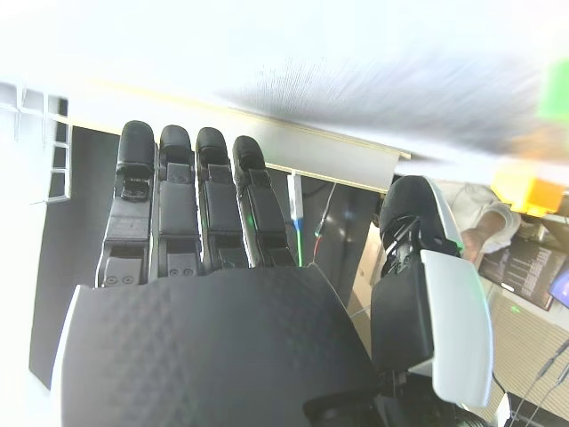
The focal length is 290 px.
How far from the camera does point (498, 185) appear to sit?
0.196 m

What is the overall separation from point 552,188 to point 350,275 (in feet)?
2.819

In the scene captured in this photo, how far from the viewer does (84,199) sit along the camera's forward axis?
596 mm

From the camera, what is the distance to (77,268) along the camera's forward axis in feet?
2.009

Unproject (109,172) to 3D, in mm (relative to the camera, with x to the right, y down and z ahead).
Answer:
(-387, -128, 611)

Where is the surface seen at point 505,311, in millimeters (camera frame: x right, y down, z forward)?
(1353, 502, 1712)

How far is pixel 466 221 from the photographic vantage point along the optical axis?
1187 millimetres

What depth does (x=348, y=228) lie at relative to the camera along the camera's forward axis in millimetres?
939

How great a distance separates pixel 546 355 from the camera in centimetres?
147.8

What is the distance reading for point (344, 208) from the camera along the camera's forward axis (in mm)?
904

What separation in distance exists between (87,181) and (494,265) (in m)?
2.168

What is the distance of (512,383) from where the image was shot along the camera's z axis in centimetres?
162.9

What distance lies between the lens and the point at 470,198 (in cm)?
116.2

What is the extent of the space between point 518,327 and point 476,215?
982 mm

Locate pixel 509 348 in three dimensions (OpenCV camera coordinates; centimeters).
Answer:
(135.8, 71.6, 167.0)
